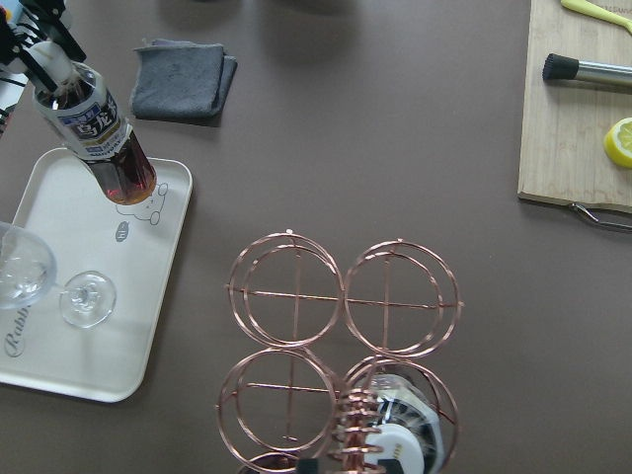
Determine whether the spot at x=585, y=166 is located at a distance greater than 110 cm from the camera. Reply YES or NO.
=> NO.
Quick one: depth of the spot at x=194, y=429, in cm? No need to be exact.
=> 51 cm.
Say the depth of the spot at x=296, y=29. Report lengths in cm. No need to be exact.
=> 68 cm.
